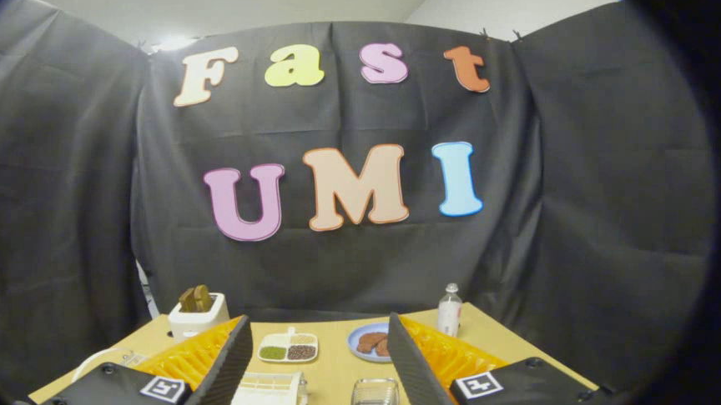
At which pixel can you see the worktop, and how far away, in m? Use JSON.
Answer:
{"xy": [330, 404], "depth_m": 0.413}

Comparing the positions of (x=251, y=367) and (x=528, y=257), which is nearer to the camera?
(x=251, y=367)

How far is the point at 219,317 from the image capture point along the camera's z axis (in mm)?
561

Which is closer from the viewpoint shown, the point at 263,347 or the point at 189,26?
the point at 263,347

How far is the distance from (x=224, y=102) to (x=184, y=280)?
83.4 centimetres

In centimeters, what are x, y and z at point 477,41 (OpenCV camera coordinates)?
(62.9, -93.1, 105.6)

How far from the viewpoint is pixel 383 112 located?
3.282 feet

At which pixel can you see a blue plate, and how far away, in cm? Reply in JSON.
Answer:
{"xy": [354, 342], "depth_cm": 66.6}

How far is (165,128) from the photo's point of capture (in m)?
0.862

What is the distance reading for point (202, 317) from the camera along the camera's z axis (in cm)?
50.6

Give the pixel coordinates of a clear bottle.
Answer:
(448,311)

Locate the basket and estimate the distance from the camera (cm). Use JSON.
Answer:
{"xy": [375, 404], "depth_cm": 37.5}

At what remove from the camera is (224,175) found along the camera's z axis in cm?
91.6

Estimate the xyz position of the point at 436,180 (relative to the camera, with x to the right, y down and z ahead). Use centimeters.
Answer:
(28.7, -9.6, 100.6)

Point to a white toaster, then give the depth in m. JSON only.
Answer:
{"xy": [197, 317], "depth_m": 0.503}

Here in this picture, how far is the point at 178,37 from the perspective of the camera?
3.501ft

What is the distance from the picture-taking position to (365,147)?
3.239ft

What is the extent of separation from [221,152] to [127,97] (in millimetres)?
600

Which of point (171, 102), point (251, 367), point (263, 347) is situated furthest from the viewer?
point (171, 102)

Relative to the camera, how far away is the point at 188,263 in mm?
886

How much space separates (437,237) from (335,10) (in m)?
2.044

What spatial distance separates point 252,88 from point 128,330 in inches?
49.87

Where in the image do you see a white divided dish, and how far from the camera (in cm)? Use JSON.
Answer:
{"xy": [289, 347], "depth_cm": 63.6}
